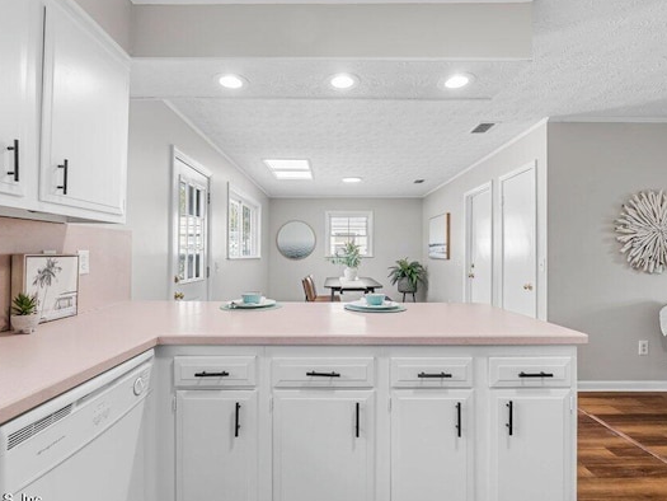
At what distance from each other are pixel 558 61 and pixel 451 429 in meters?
2.40

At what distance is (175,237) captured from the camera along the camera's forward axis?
2.95 meters

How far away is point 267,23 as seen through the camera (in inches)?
73.9

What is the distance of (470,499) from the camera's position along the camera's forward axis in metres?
1.49

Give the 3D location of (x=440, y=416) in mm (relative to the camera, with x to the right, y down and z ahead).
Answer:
(392, 617, 1487)

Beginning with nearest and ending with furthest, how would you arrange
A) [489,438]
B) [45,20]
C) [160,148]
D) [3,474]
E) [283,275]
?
[3,474], [45,20], [489,438], [160,148], [283,275]

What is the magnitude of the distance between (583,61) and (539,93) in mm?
481

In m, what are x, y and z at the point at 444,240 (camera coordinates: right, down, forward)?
(1.80, -0.16, 6.62)

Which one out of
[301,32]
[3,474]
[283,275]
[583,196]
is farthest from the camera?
[283,275]

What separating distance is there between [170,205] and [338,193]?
16.3 ft

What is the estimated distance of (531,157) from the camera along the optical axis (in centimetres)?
399

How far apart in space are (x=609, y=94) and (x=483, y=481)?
121 inches

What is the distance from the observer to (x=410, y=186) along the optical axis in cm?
685

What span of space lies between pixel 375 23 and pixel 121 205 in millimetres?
1456

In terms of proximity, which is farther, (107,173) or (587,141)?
(587,141)

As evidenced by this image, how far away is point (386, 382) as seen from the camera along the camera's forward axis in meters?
1.49

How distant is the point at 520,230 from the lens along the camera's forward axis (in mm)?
4205

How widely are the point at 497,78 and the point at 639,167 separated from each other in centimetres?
256

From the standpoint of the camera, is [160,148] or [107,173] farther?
[160,148]

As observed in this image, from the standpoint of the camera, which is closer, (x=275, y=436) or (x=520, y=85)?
(x=275, y=436)

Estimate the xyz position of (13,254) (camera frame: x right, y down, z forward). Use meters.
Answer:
(-1.23, 0.02, 1.42)

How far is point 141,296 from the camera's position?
7.97 feet

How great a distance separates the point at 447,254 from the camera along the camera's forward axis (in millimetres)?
6497
